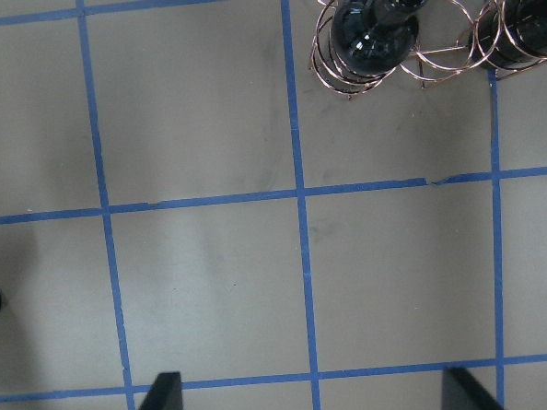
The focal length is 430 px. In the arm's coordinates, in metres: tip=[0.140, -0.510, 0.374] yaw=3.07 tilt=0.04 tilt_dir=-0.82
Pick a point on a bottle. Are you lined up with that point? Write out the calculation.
Bottle: pixel (374, 32)
Going straight down, the gripper lands at: (297, 248)
Gap right in the image ≈ 0.060 m
Gap up in the image ≈ 0.192 m
Image right, in the arm's axes = (cos(yaw), sin(yaw)) = (cos(3.07), sin(3.07)) = (-0.997, 0.072)
Image up, in the arm's axes = (-sin(yaw), cos(yaw)) = (-0.072, -0.997)
Move = gap right × image right + gap up × image up = 0.060 × (-0.997, 0.072) + 0.192 × (-0.072, -0.997) = (-0.074, -0.187) m
New position = tip + move = (0.140, -0.510) + (-0.074, -0.187) = (0.066, -0.697) m
Length of the move = √((-0.074)² + (-0.187)²) = 0.201 m
Lined up (within 0.02 m)? 0.201 ≥ 0.02, so no
